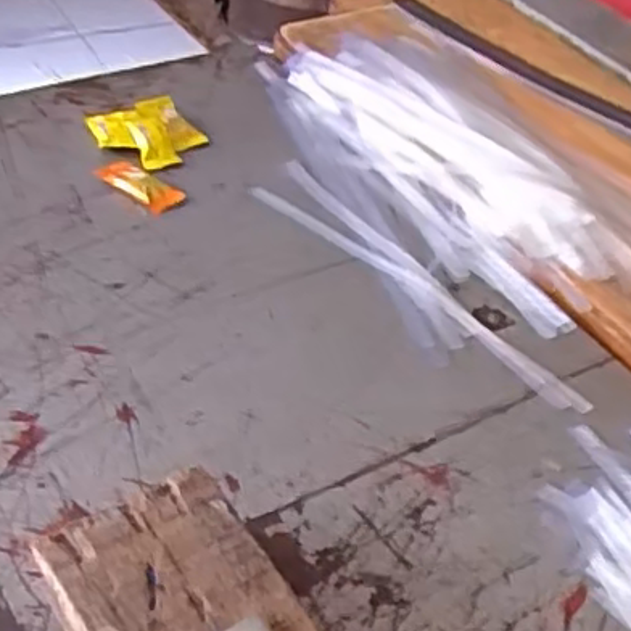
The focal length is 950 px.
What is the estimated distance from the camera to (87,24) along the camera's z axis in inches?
99.79

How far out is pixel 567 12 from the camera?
84.5 cm

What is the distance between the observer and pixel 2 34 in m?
2.295

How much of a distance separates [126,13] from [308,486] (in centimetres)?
240.1

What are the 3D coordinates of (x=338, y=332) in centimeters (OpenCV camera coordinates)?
(1.3, 0.9, 51.9)

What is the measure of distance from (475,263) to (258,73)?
0.243 m

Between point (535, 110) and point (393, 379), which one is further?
point (535, 110)

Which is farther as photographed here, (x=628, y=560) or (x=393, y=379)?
(x=393, y=379)

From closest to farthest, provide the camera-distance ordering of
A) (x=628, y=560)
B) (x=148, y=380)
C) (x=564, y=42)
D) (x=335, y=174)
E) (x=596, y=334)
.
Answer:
(x=628, y=560) → (x=148, y=380) → (x=596, y=334) → (x=335, y=174) → (x=564, y=42)

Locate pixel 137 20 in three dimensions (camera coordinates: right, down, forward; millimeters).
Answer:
(-472, -780, 2607)

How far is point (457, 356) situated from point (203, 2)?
231.9 cm

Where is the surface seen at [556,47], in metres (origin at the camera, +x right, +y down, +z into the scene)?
(0.195, -0.216, 0.791)

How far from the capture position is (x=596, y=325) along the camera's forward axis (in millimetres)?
537

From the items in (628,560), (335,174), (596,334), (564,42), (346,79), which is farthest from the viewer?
(564,42)

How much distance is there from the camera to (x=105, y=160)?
605 mm

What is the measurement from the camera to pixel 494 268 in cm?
56.8

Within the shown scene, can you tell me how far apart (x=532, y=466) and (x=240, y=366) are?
155 millimetres

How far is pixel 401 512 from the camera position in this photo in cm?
42.9

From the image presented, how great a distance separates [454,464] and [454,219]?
7.69 inches

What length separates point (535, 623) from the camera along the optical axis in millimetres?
393

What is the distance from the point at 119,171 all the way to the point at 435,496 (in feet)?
0.958

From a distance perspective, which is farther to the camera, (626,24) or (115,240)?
(626,24)

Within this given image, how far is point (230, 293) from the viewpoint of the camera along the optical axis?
537mm
